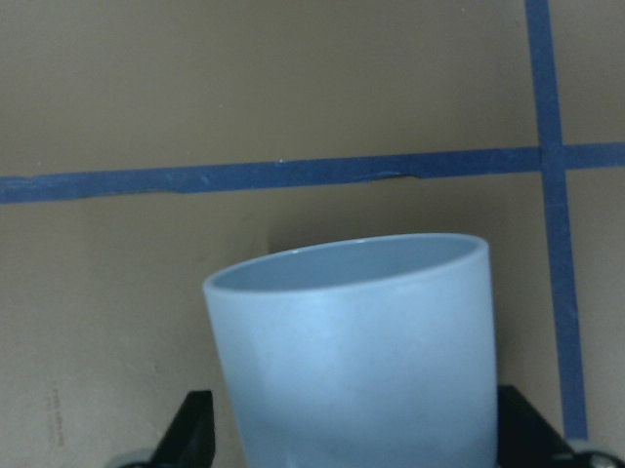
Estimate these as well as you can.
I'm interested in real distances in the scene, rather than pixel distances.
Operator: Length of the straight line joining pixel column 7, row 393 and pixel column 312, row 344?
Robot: It comes to 4.9 inches.
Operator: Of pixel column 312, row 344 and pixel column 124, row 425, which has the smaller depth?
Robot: Pixel column 312, row 344 is nearer the lens.
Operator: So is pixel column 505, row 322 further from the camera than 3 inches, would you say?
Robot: yes
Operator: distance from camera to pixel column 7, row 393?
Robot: Looks like 6.2 inches.
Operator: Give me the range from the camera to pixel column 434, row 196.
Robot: The depth is 6.8 inches.
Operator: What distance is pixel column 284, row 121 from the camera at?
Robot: The depth is 6.6 inches.
